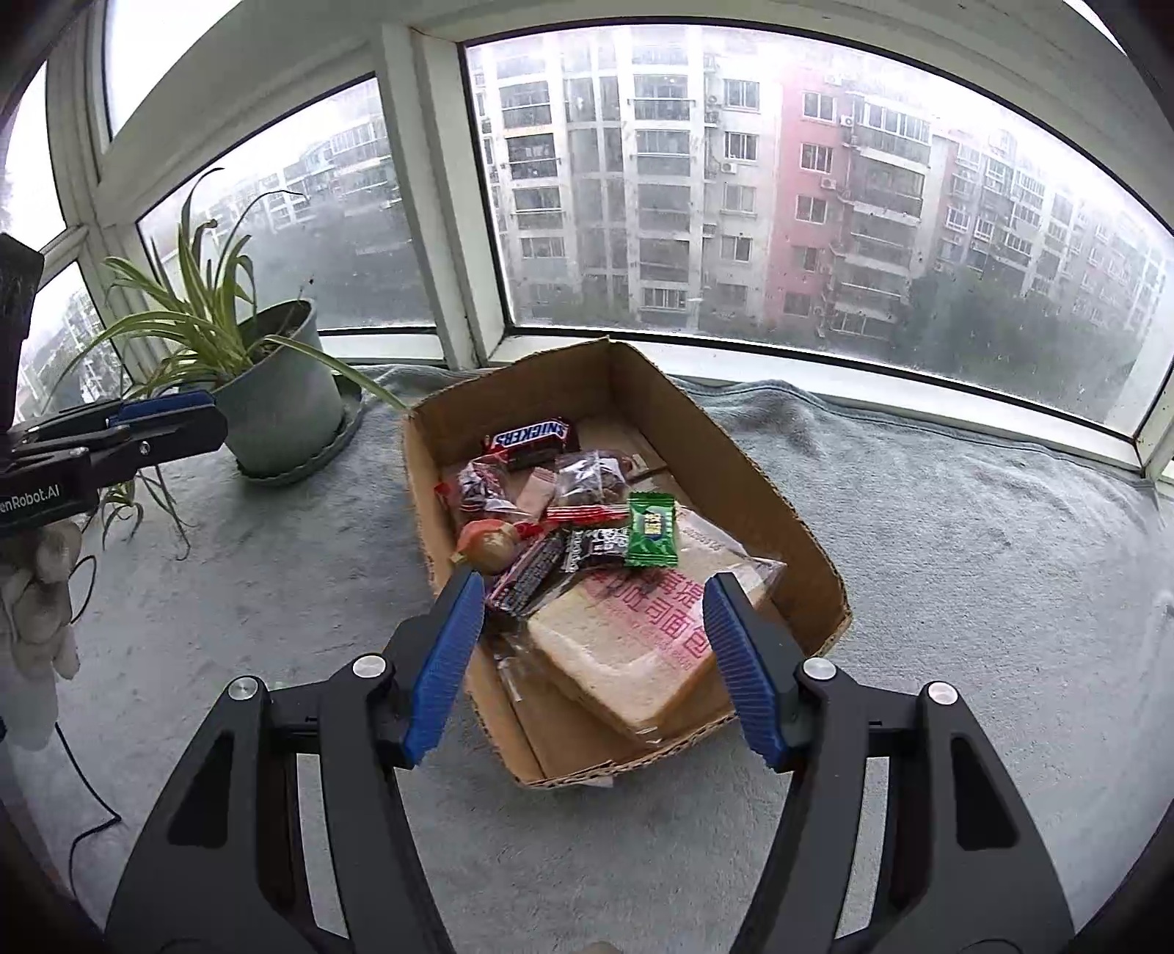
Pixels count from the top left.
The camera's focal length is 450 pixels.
[request] When you look at this picture and think about how far things are from the camera, which would you say is nearer, the open cardboard box or the potted plant?
[reply] the open cardboard box
[request] Exceeds 1 centimetre in width: the green packet? True or false?
[reply] true
[request] Estimate the camera's range to the green packet. No need to be exact. Write numbers in words.
[reply] twenty-three centimetres
